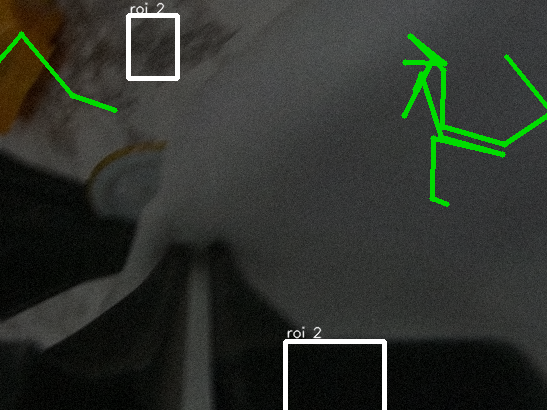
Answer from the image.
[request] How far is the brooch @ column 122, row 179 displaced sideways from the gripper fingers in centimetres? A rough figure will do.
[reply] left 2
